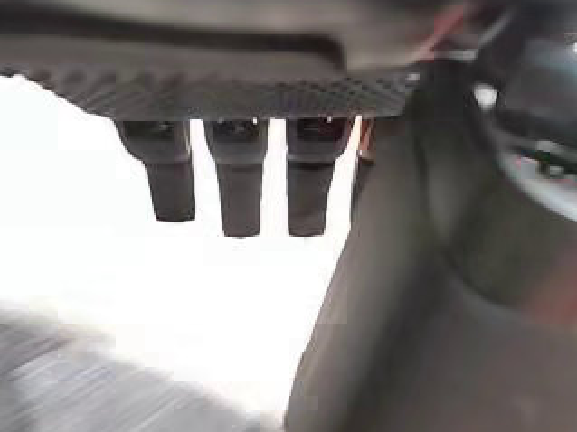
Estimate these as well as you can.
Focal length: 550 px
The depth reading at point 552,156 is 5cm.
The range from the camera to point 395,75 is 7cm.
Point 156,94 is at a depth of 8cm.
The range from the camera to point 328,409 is 7cm.
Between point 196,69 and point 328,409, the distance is 5cm.
